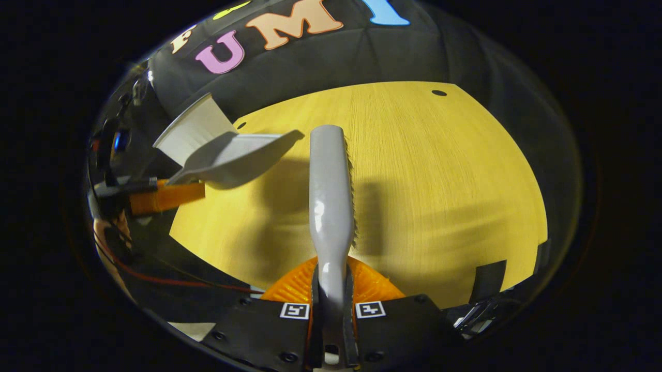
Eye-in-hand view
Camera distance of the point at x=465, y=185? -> It's roughly 200 millimeters from the lens.
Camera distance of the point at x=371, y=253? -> It's roughly 207 millimeters from the lens.
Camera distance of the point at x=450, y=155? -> It's roughly 228 millimeters from the lens.
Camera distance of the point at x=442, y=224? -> It's roughly 190 millimeters from the lens.
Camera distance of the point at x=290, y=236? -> It's roughly 256 millimeters from the lens.
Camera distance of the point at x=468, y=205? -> It's roughly 186 millimeters from the lens.
